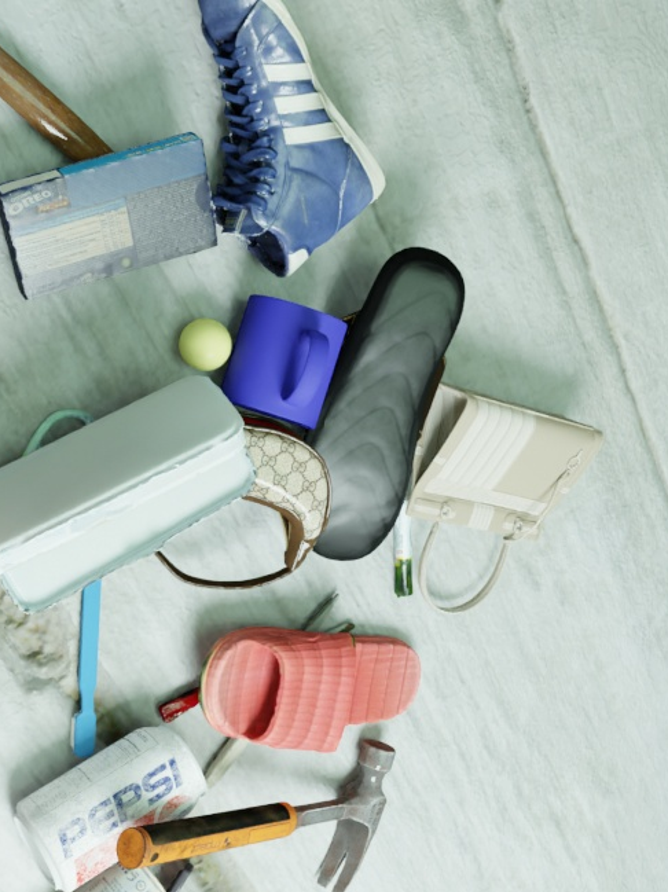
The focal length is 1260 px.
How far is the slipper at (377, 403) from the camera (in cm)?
103.3
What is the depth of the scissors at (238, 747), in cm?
106.3
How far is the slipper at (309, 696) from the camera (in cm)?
105.8
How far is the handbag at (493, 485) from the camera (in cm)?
112.5
